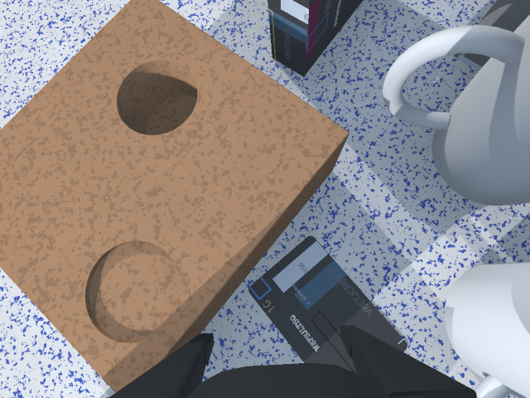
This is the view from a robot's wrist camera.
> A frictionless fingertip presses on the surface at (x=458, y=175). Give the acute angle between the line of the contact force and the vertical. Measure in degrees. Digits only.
84
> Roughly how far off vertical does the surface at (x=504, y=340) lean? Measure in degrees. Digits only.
0
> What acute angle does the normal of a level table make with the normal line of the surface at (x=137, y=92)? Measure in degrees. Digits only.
90
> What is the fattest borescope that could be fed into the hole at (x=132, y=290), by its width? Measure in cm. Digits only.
4.5
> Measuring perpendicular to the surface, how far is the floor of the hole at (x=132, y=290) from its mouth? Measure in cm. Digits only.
0.3
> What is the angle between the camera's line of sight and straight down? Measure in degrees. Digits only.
13
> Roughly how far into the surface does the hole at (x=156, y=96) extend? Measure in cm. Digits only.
3.5
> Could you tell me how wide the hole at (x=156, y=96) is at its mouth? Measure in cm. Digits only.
4.3
